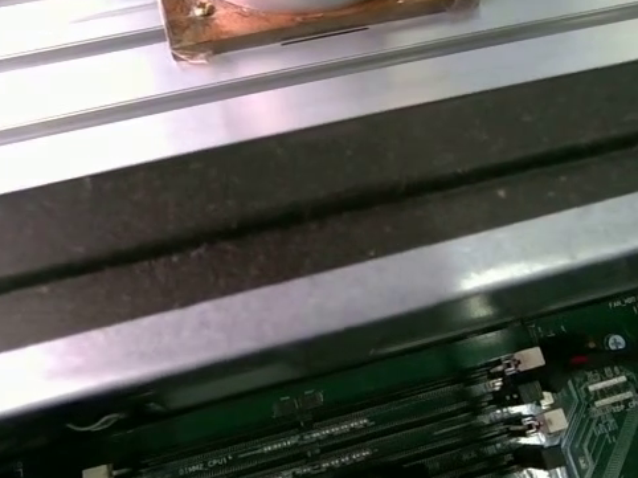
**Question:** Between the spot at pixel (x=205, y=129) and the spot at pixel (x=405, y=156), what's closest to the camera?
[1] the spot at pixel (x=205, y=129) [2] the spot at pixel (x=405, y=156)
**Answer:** [2]

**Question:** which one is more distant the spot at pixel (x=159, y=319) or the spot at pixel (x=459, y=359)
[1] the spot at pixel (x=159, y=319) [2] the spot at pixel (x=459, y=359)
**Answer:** [2]

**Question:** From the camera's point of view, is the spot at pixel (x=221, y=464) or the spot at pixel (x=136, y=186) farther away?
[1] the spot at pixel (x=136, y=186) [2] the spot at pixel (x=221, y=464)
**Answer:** [2]

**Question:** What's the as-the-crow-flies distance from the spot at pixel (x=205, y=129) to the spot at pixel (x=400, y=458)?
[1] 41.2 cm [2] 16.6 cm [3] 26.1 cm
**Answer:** [2]

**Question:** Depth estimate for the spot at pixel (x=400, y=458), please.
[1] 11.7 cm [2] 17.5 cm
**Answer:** [2]

